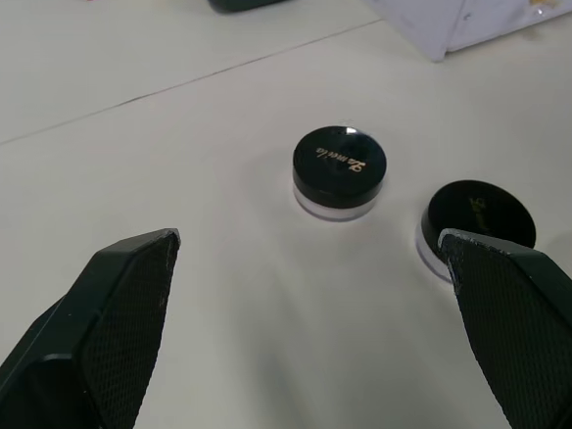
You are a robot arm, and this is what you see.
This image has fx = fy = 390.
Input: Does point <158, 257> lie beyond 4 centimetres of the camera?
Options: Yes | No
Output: Yes
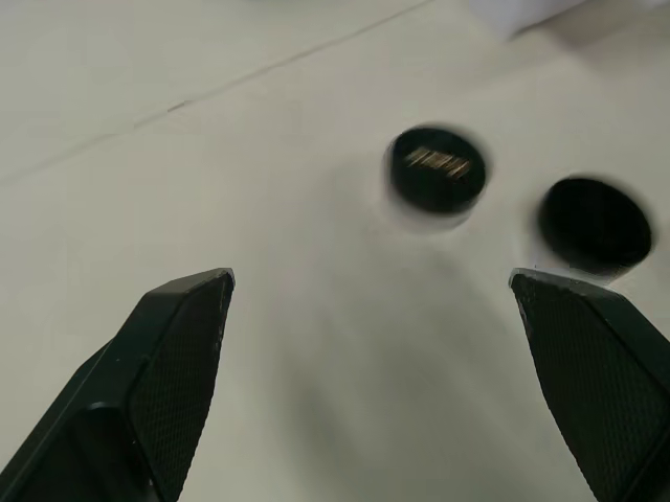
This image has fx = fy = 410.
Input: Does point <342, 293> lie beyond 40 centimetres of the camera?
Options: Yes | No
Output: No
